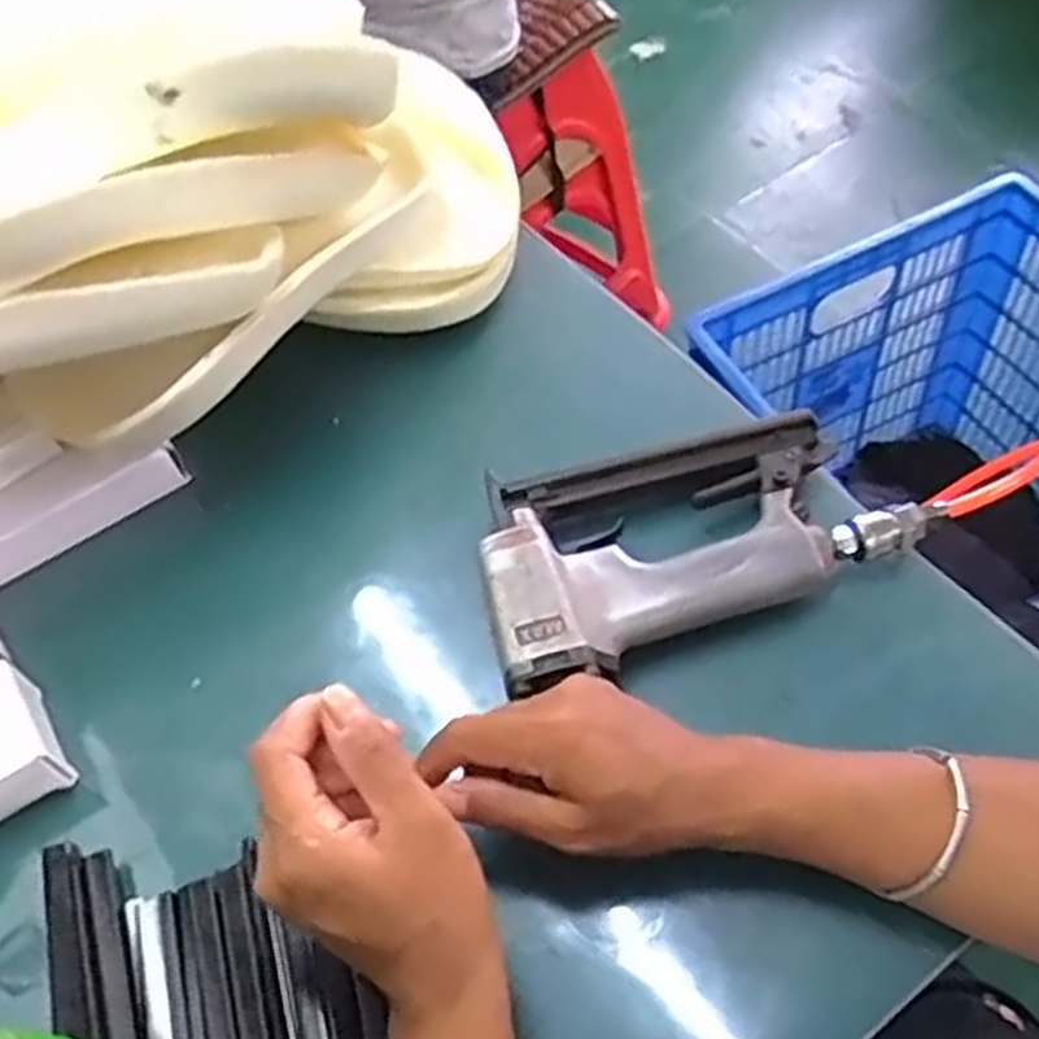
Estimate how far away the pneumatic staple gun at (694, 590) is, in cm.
48.8
